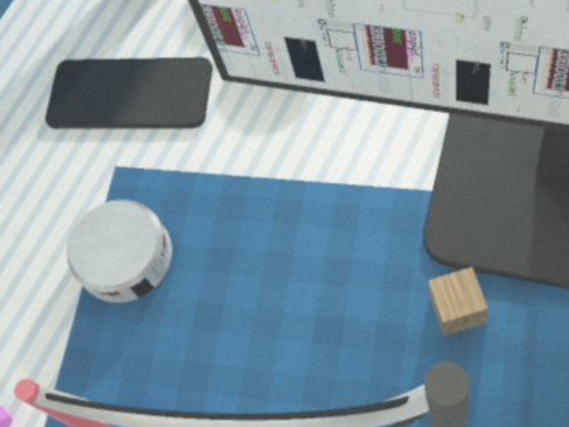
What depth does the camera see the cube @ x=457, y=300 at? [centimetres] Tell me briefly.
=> Roughly 69.1 cm.
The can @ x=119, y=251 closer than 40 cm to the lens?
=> no
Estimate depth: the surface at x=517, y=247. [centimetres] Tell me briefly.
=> Roughly 72.8 cm from the viewpoint.
